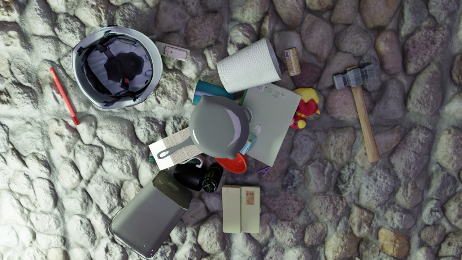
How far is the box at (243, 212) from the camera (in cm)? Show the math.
Edges: (239, 185), (239, 233)
Physical span ≈ 16.9 cm
Apparent span = 233 − 185 = 48 px
Focal length ≈ 330 px
Distance = focal length × physical span ÷ apparent span = 330 × 16.9 ÷ 48 = 116.2 cm
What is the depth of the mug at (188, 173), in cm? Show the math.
Edges: (196, 156), (196, 191)
Physical span ≈ 12.1 cm
Apparent span = 191 − 156 = 35 px
Distance = focal length × physical span ÷ apparent span = 330 × 12.1 ÷ 35 = 114.1 cm
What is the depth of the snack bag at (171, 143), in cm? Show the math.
Edges: (157, 165), (197, 147)
Physical span ≈ 14.8 cm
Apparent span = √((197 − 157)² + (165 − 147)²) = 44 px
Distance = focal length × physical span ÷ apparent span = 330 × 14.8 ÷ 44 = 111.0 cm
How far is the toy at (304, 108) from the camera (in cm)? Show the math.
Edges: (301, 87), (301, 128)
Physical span ≈ 13.0 cm
Apparent span = 128 − 87 = 41 px
Distance = focal length × physical span ÷ apparent span = 330 × 13.0 ÷ 41 = 104.6 cm
